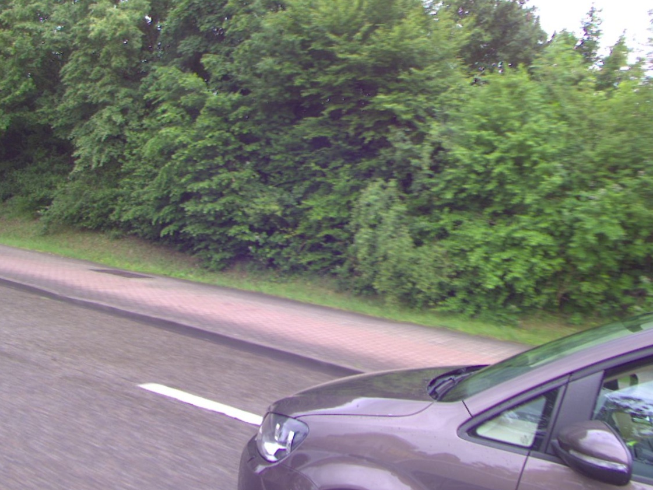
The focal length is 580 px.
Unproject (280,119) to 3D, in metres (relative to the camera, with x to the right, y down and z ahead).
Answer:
(-1.41, -3.66, 17.47)

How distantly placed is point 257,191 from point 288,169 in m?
1.19

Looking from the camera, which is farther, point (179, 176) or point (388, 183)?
point (179, 176)

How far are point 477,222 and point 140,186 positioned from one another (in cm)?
1162

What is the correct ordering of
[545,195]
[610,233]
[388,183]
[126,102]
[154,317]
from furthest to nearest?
[126,102] → [388,183] → [545,195] → [610,233] → [154,317]

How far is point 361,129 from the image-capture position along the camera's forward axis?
1592cm

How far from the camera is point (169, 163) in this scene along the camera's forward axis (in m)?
19.2

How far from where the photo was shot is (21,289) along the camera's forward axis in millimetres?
11356

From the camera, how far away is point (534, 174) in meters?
13.5

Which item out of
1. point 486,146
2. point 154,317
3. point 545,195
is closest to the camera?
point 154,317

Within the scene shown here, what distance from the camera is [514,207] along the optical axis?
47.2 ft

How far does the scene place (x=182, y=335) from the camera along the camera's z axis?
28.7 ft

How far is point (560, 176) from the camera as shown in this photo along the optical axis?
43.9ft

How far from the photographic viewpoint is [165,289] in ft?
44.3

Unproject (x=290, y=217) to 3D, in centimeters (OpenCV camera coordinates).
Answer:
(-111, -78, 1707)

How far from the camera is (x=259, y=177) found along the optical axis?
1813 cm

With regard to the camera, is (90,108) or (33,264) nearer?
(33,264)

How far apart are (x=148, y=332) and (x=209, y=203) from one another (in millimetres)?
9563

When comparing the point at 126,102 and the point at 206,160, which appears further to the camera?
the point at 126,102

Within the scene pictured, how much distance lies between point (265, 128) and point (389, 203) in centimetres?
449

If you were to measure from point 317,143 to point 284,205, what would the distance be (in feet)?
6.88

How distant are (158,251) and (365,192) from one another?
931 centimetres

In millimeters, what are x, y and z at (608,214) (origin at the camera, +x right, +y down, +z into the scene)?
(5884, -611, 12454)
